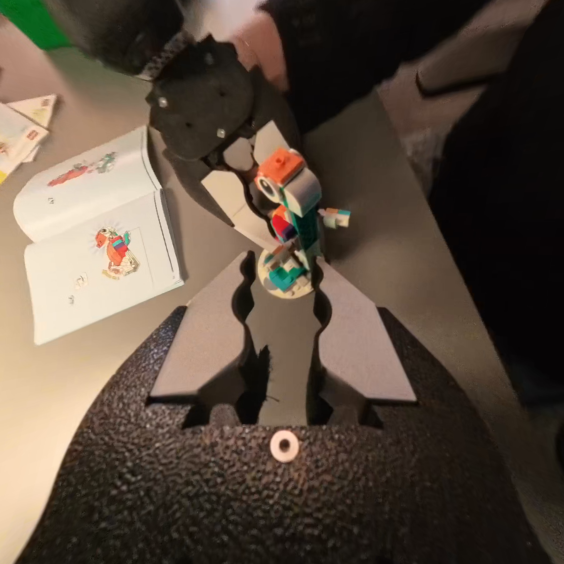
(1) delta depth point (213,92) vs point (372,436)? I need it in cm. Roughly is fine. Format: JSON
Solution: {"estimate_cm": 11}
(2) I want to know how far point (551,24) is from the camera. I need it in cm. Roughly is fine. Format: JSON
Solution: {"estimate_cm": 17}
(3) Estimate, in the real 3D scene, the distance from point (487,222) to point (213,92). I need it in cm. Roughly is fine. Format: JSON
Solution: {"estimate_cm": 27}
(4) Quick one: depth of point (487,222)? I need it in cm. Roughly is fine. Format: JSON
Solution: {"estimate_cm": 23}
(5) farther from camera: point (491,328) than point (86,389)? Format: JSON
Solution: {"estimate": true}
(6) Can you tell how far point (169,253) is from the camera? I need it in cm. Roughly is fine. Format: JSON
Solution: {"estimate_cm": 25}
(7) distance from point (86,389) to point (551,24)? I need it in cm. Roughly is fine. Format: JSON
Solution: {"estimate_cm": 48}
